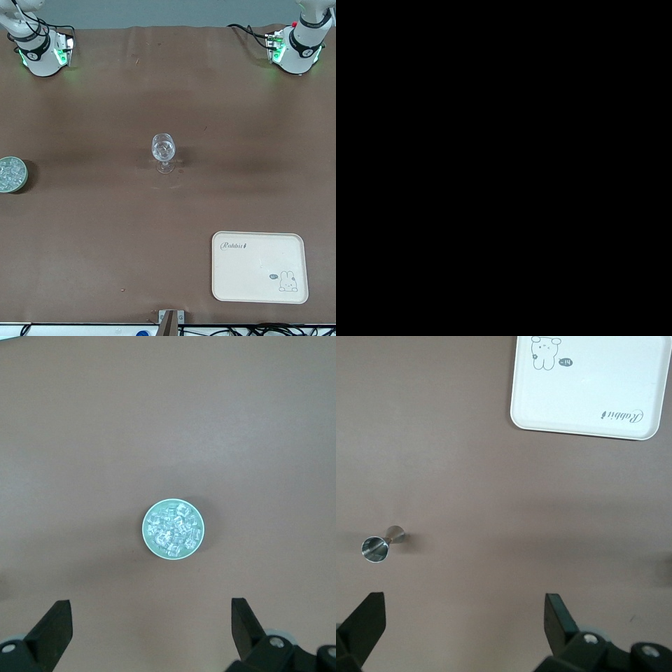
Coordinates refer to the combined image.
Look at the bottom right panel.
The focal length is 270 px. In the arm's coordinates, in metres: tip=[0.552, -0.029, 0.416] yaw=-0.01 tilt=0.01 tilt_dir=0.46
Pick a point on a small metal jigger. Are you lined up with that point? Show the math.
Small metal jigger: at (380, 545)
Spot straight below the gripper: (475, 519)
Gap right in the image ≈ -0.171 m
Gap up in the image ≈ -0.031 m
Image right, in the arm's axes = (cos(yaw), sin(yaw)) = (cos(-0.01), sin(-0.01)) = (1.000, -0.010)
Image up, in the arm's axes = (-sin(yaw), cos(yaw)) = (0.010, 1.000)
Move = gap right · image right + gap up · image up = -0.171 · (1.000, -0.010) + (-0.031) · (0.010, 1.000) = (-0.171, -0.029) m
New position = tip + move = (0.552, -0.029) + (-0.171, -0.029) = (0.381, -0.058) m
Length of the move = √((-0.171)² + (-0.029)²) = 0.173 m
Lined up (within 0.02 m)? 0.173 ≥ 0.02, so no
